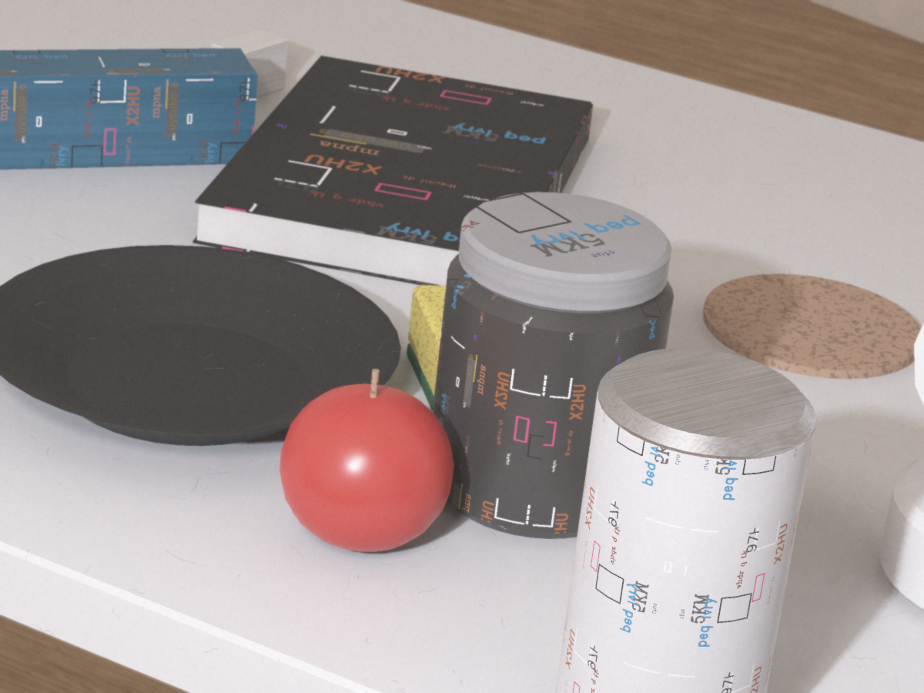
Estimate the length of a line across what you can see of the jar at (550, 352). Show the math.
True size ≈ 12.6 cm
Endpoints: (522, 536), (574, 195)
Size in pixels = √((574 − 522)² + (536 − 195)²) = 345 px
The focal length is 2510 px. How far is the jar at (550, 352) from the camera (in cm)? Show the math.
Depth = focal length × true size / size in pixels = 2510 × 12.6 / 345 = 91.7 cm
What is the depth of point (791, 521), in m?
0.753
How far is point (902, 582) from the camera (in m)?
0.889
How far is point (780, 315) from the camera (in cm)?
109.2
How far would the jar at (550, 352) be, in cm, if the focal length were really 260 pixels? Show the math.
Depth = focal length × true size / size in pixels = 260 × 12.6 / 345 = 9.5 cm
